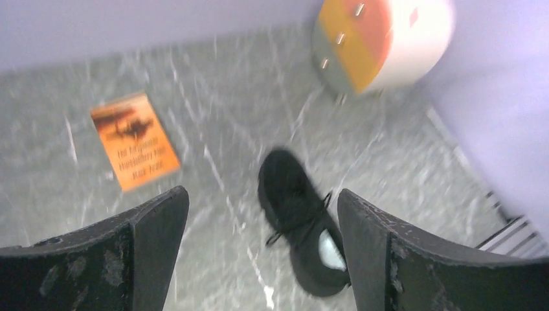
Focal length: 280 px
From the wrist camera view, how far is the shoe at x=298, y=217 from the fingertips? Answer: Approximately 13.5 inches
